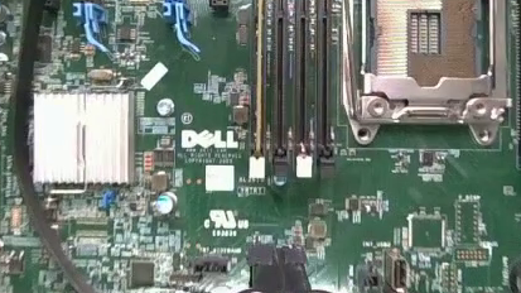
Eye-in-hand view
Q: What gripper opening do I need for the silver heatsink near column 82, row 130?
[A] 1.4 cm [B] 4.7 cm [C] 2.6 cm [D] 8.7 cm
A: [B] 4.7 cm
Q: distance the silver heatsink near column 82, row 130 and the CPU socket near column 424, row 28
[A] 16.7 cm [B] 7.6 cm
A: [A] 16.7 cm
